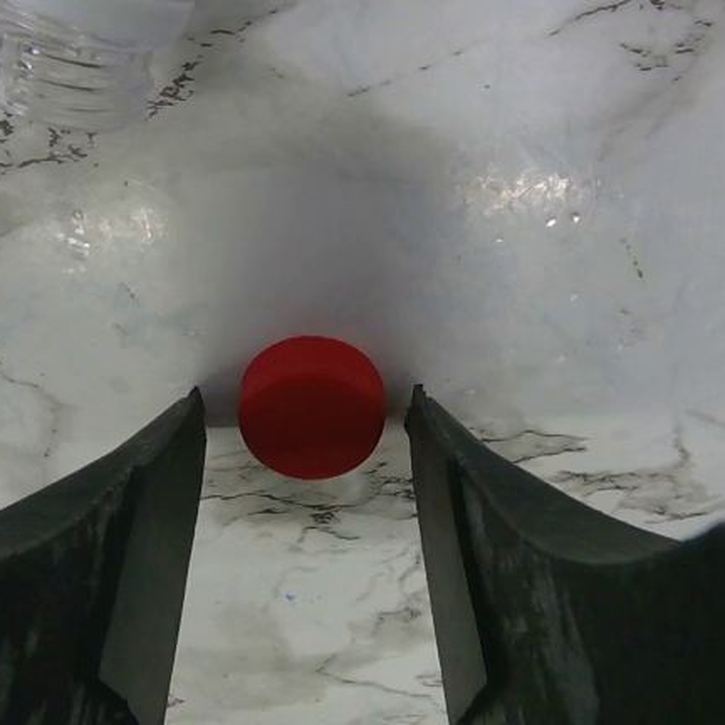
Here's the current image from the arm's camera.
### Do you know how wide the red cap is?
1.2 in

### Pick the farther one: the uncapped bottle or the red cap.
The red cap

